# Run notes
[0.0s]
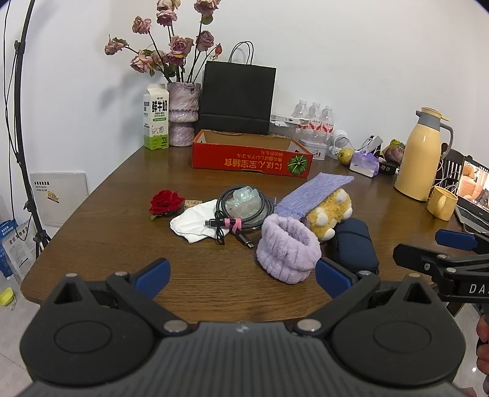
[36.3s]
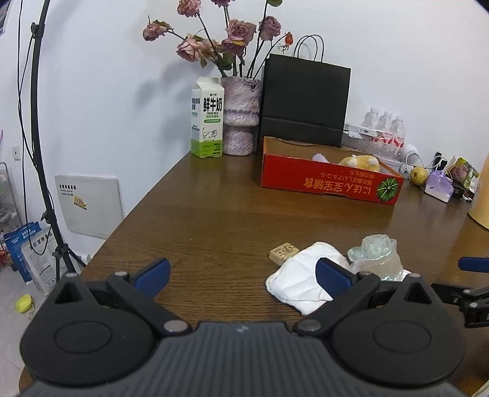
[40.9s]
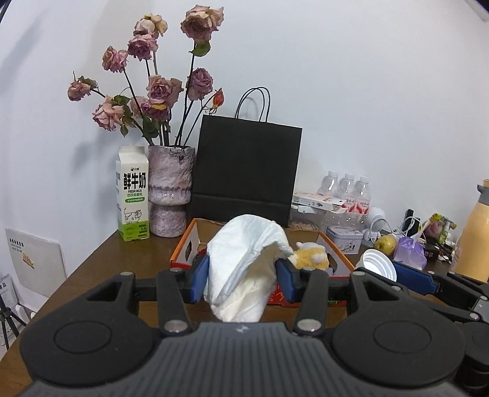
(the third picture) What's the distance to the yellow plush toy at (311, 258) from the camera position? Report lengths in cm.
39.1

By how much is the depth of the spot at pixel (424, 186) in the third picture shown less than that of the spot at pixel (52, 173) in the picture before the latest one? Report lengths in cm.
12.5

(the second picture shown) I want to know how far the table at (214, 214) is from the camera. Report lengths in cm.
35.8

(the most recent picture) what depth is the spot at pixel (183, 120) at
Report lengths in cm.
49.2

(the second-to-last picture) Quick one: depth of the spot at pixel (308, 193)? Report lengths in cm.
46.4

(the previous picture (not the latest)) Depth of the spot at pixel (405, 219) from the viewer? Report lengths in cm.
39.9

